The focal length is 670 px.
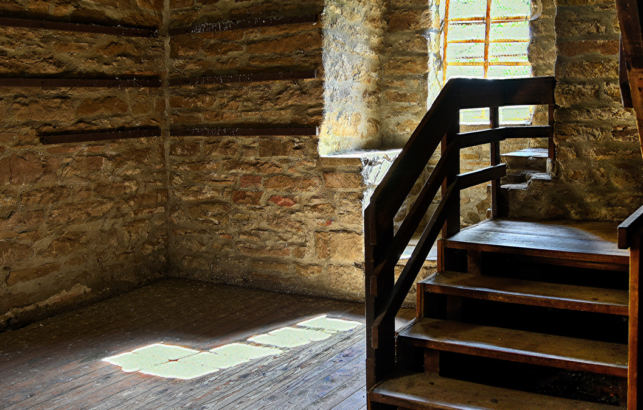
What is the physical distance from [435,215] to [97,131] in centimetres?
245

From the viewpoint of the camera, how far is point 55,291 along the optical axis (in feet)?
14.0

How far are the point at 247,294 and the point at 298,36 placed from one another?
175cm

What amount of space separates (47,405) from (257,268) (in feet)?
6.19

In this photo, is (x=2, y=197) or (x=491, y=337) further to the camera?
(x=2, y=197)

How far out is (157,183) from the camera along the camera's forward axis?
4.90m

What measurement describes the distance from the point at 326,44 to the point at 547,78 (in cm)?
149

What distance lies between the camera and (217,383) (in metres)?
3.18

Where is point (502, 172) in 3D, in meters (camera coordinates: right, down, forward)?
(0.99, -0.18, 3.60)

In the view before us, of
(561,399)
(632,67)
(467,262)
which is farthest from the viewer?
(467,262)

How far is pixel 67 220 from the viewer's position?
4.30 m

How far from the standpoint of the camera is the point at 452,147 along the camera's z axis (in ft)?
10.1

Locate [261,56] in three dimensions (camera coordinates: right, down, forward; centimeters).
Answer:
(-40, -100, 450)

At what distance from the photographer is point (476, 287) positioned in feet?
9.35

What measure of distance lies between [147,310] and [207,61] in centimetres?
172

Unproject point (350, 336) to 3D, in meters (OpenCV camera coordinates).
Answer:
(0.17, 0.72, 3.73)

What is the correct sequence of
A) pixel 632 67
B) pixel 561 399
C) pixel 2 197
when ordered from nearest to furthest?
pixel 632 67 < pixel 561 399 < pixel 2 197

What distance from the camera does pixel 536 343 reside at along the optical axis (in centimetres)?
261

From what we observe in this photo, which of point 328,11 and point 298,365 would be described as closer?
point 298,365

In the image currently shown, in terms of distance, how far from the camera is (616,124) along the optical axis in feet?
11.1

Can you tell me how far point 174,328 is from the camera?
395cm

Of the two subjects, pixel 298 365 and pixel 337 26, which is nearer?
pixel 298 365

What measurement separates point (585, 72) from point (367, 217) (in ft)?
5.62
